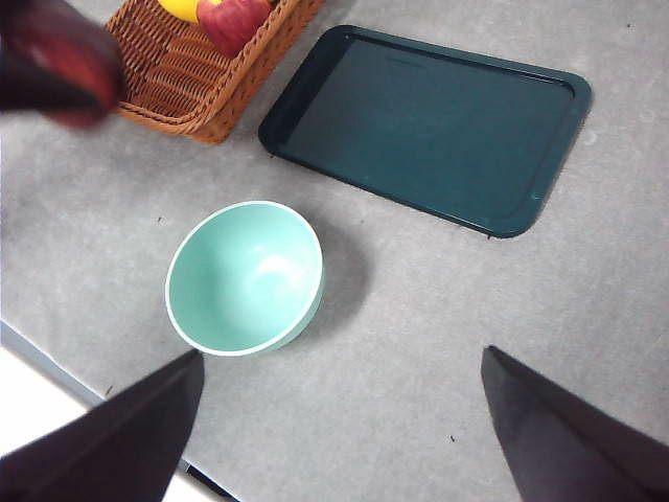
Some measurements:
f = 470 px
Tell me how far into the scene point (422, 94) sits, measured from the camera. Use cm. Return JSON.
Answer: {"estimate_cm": 43.4}
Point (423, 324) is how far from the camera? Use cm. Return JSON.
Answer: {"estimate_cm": 35.0}
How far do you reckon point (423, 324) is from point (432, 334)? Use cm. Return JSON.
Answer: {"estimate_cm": 0.9}
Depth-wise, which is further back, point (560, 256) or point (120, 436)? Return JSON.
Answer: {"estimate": "point (560, 256)"}
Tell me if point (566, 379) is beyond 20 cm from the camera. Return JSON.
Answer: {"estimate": true}
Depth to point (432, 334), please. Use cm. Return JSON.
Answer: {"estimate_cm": 34.5}
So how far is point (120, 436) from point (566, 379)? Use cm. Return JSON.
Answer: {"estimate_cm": 29.9}
